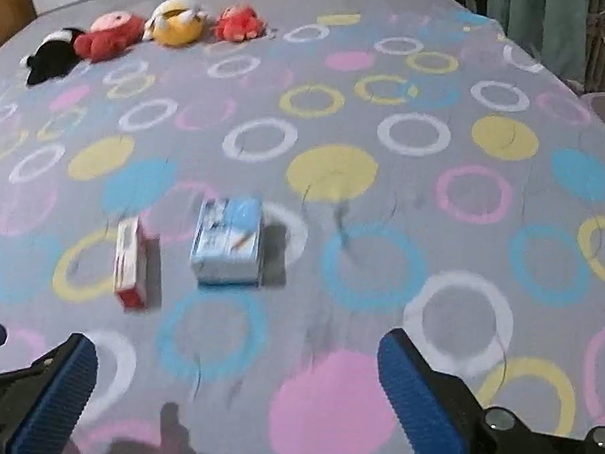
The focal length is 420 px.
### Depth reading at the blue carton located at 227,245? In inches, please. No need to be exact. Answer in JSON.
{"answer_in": 15}

